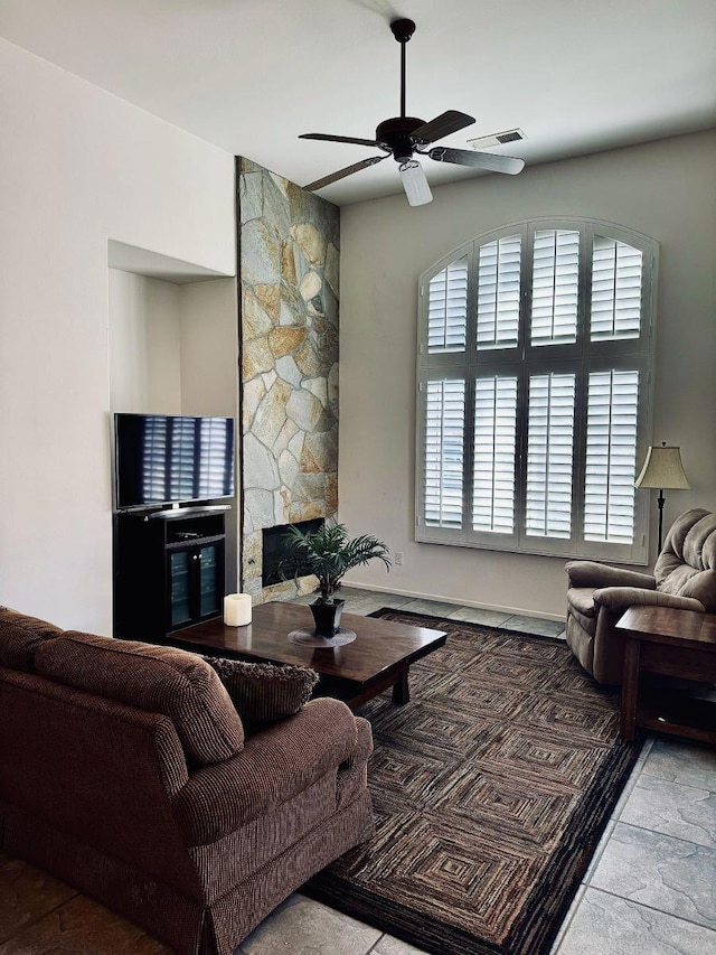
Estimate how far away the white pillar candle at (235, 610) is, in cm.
355.1
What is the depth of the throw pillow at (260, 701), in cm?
197.4
